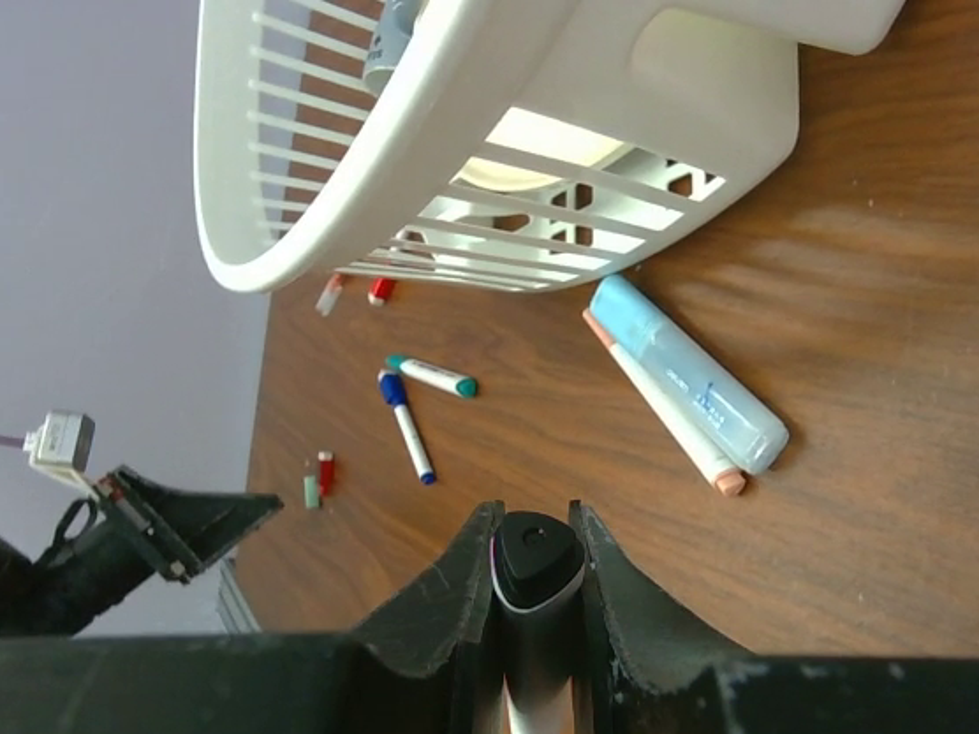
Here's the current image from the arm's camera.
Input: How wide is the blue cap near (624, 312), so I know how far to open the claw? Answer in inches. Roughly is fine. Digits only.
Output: 1
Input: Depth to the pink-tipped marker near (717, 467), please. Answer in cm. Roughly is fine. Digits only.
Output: 27
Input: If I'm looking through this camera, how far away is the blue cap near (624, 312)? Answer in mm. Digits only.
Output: 308
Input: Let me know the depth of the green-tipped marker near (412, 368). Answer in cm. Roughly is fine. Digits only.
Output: 49
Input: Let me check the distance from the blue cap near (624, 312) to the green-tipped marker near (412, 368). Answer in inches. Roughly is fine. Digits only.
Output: 9
